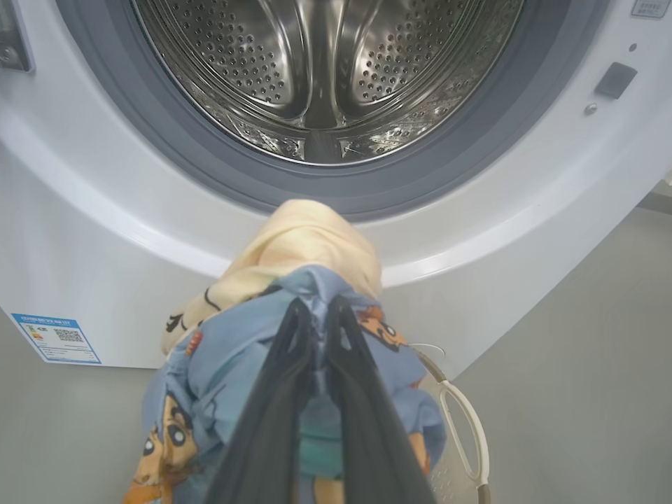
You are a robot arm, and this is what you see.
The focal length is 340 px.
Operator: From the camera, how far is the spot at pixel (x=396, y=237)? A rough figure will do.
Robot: Roughly 330 mm.
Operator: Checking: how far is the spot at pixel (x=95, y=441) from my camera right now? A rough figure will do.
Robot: I'd say 389 mm.
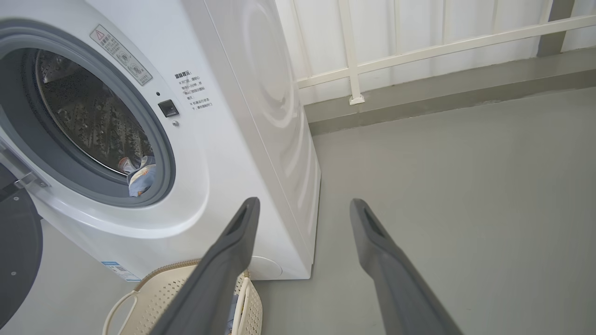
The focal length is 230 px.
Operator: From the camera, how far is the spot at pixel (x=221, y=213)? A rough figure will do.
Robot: Roughly 404 mm.
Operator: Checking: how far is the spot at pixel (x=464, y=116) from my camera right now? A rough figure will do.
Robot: I'd say 877 mm.
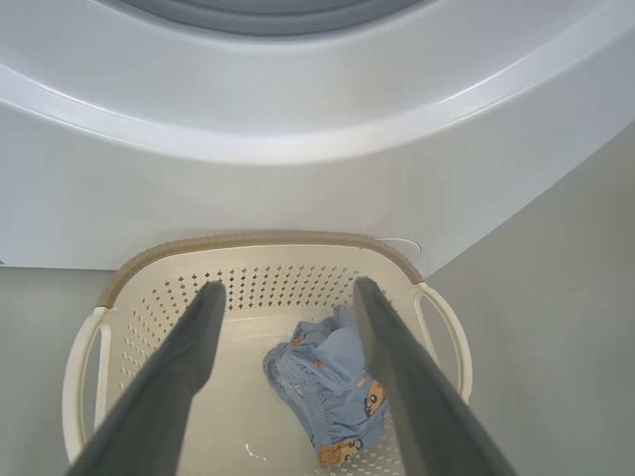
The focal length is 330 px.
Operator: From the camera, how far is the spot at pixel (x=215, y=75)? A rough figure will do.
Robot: Roughly 179 mm.
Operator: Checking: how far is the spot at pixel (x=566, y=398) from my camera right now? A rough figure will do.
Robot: I'd say 462 mm.
